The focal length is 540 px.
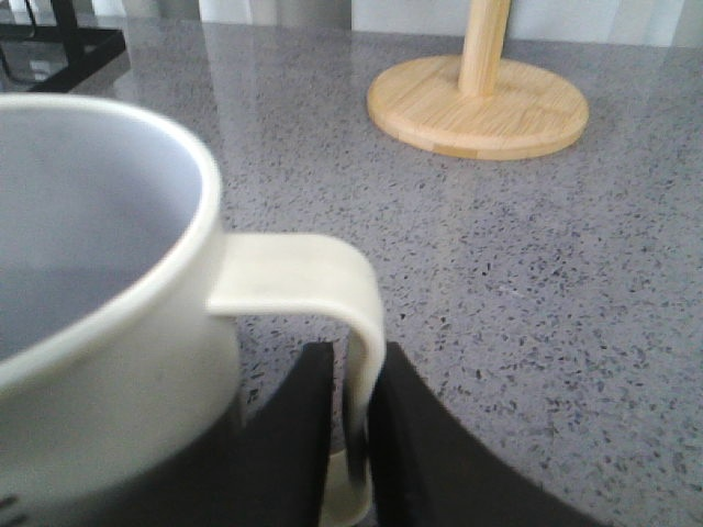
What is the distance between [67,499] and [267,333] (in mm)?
112

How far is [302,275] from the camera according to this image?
82 mm

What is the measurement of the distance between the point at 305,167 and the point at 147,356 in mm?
215

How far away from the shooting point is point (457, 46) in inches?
17.05

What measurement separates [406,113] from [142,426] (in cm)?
25.5

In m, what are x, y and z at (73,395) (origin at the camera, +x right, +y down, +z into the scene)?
(-0.033, 0.017, 0.063)

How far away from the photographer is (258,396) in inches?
6.46

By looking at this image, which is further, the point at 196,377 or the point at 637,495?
the point at 637,495

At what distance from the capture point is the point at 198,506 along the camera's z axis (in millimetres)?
59

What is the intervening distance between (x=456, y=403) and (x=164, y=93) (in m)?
0.28

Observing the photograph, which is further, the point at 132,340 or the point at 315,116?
the point at 315,116

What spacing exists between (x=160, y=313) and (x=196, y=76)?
1.130 feet

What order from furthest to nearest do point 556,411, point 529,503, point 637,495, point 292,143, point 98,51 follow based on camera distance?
point 98,51, point 292,143, point 556,411, point 637,495, point 529,503

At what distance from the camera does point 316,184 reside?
0.863ft

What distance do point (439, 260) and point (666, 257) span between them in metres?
0.09

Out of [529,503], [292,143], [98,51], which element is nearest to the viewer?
[529,503]

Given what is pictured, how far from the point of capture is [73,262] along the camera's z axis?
119mm

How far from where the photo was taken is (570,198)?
0.838 ft

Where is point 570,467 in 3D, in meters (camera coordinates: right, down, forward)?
(0.058, 0.058, 0.147)

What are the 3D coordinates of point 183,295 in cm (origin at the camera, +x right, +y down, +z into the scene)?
(-2.3, 0.6, 7.2)

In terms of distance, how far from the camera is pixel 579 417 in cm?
16.0

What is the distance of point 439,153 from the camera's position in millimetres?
288

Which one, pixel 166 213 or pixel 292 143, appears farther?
pixel 292 143
